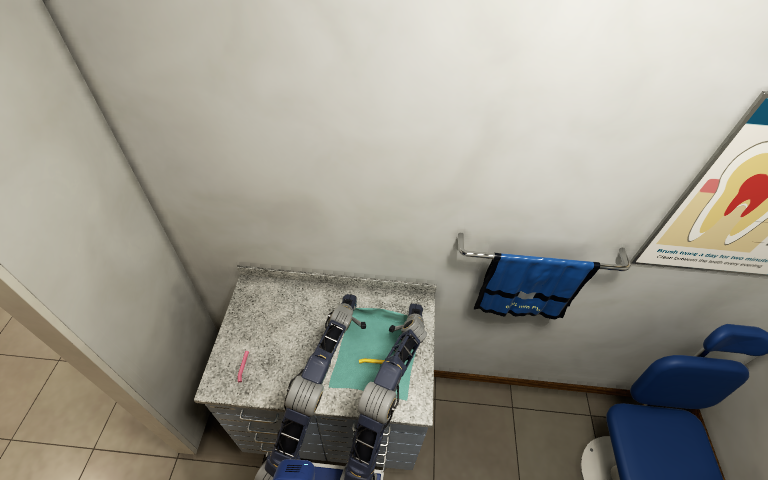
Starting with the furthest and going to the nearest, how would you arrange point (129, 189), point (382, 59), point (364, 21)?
point (129, 189) > point (382, 59) > point (364, 21)

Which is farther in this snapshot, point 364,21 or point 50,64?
point 50,64

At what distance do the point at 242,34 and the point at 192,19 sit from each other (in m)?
0.13

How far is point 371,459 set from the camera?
53.79 inches

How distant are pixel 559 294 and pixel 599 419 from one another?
4.180ft

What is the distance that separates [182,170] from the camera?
5.009 feet

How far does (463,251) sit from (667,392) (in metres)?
1.15

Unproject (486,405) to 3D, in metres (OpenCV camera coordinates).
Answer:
(0.594, 0.960, 2.542)

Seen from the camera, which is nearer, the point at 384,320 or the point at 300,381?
the point at 300,381

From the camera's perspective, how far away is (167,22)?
1.13 metres

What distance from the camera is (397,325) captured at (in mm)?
1843

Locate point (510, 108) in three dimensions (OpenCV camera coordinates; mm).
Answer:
(354, -368, 1228)

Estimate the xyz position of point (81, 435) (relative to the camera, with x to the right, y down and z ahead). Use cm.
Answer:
(-162.7, 105.2, 235.7)

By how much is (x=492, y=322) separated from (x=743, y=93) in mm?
1319

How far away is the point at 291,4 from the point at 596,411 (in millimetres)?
2602

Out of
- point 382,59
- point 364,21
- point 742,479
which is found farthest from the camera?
point 742,479

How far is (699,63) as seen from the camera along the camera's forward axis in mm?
1086

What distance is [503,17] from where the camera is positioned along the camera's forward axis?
1045mm

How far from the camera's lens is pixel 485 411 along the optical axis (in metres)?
2.52

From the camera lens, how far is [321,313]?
1867mm

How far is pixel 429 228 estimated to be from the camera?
164.2cm

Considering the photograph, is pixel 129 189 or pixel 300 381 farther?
pixel 129 189

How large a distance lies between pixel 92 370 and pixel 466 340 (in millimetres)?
1627
